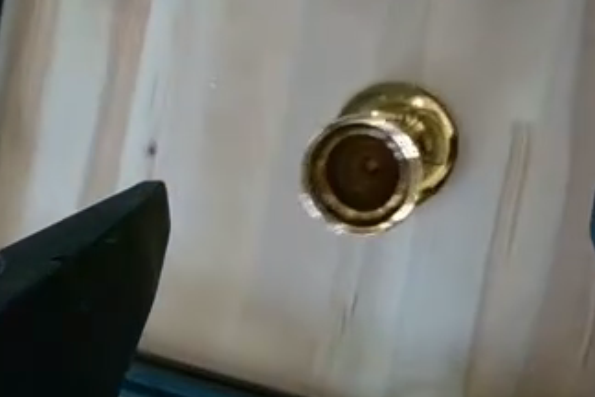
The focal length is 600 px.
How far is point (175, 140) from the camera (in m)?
0.347
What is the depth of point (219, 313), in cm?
34.2
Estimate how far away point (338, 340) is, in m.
0.330
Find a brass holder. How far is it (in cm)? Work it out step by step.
Pixel: (382, 153)
Endpoints: (337, 119), (420, 202)
Span in pixels = √((420 - 337)² + (202 - 119)²) = 117 px
Actual span ≈ 3.3 cm
Depth = focal length · actual span / span in pixels = 600 · 3.3 / 117 = 16.9 cm
